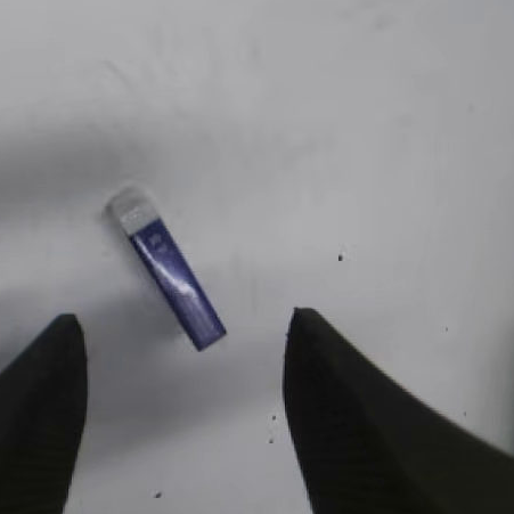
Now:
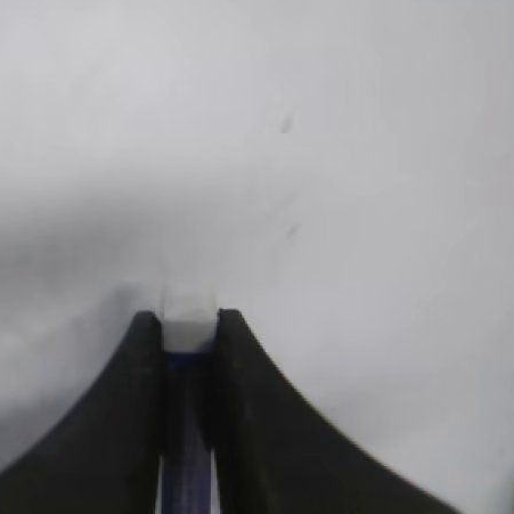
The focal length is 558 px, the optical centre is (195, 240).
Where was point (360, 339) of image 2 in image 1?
[430, 142]
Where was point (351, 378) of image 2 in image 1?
[414, 180]
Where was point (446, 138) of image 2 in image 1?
out of view
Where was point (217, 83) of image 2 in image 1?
out of view
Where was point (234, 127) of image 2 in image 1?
out of view
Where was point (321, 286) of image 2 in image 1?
[405, 81]
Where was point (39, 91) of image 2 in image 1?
out of view
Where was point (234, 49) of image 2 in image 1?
out of view
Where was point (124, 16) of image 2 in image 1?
out of view
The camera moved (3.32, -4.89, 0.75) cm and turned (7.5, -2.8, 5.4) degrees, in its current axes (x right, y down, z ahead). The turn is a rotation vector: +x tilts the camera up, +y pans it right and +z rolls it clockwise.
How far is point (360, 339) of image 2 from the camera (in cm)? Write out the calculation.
Match in image 1: (430, 142)
Lens distortion: small
Corrected for the turn = (430, 142) rotated by (-7.5, 2.8, -5.4) degrees = (451, 192)
Parallax in y = 192 − 339 = -147 px
Pixels from centre = 192 − 240 = -48 px
Depth = (focal length × move down − pixels from centre × move ahead) / parallax = (558 × (-4.89) − (-48) × 0.75) / (-147) = (-2728.62 − (-36)) / (-147) = -2692.62 / (-147) = 18.3 cm
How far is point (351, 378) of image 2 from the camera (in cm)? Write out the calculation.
Match in image 1: (414, 180)
Lens distortion: small
Corrected for the turn = (414, 180) rotated by (-7.5, 2.8, -5.4) degrees = (441, 231)
Parallax in y = 231 − 378 = -147 px
Pixels from centre = 231 − 240 = -9 px
Depth = (focal length × move down − pixels from centre × move ahead) / parallax = (558 × (-4.89) − (-9) × 0.75) / (-147) = (-2728.62 − (-6.75)) / (-147) = -2721.87 / (-147) = 18.5 cm
